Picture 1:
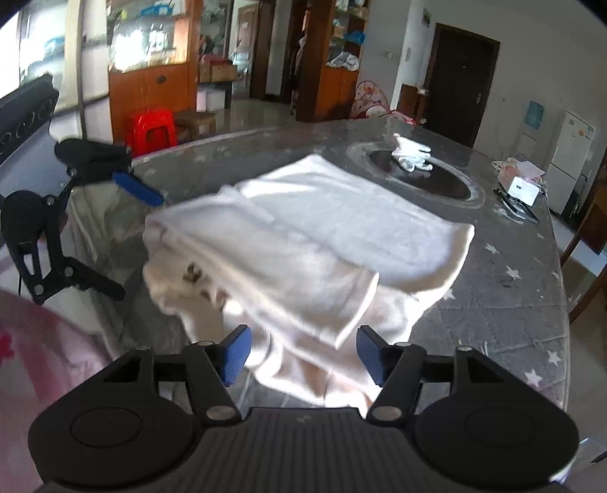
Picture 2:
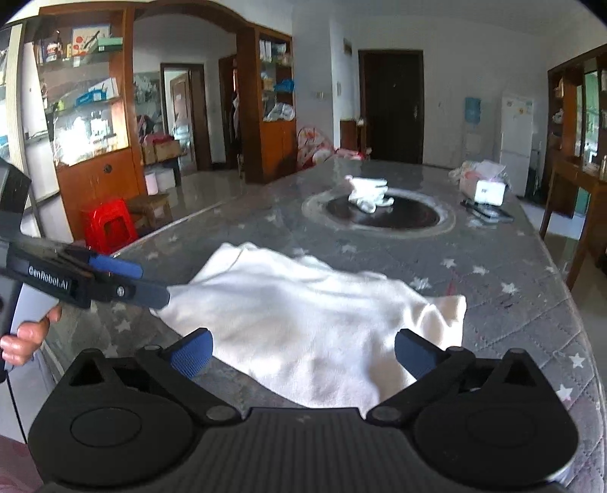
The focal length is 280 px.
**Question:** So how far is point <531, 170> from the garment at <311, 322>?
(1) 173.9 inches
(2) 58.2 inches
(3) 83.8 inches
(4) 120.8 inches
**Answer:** 1

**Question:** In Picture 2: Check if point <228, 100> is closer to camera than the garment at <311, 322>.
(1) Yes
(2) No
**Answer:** 2

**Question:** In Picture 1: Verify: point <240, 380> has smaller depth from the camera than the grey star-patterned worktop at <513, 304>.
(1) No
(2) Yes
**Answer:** 2

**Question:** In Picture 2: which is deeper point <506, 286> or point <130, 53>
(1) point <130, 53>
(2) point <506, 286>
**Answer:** 1

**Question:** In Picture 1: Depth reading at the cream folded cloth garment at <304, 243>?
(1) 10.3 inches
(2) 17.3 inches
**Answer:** 1

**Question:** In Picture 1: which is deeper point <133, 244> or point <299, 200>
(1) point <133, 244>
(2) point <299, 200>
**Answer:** 2

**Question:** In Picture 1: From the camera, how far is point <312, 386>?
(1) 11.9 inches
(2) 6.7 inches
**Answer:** 2

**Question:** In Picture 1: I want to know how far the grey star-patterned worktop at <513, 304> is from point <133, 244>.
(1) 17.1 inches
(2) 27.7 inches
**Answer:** 1

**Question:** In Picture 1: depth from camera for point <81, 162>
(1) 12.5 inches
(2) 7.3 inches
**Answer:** 2

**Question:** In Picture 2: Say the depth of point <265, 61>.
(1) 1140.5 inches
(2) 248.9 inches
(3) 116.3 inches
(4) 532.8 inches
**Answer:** 3

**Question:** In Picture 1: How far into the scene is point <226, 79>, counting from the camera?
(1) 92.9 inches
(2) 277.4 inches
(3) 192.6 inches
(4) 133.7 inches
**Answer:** 4

